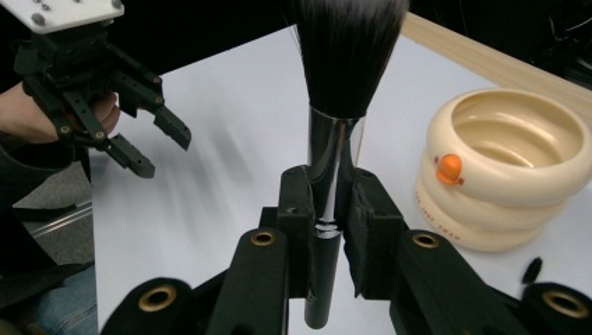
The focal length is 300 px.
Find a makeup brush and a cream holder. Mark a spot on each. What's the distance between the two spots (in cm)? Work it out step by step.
Makeup brush: at (348, 30), depth ≈ 5.9 cm
Cream holder: at (506, 168), depth ≈ 18.5 cm
Gap across the image ≈ 12.2 cm
Depth gap = 18.5 − 5.9 = 12.6 cm
Distance = √(gap across the image² + depth gap²) = √(12.2² + 12.6²) = 17.5 cm
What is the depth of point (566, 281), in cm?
22.5
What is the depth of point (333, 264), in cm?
10.8
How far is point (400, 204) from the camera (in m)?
0.289
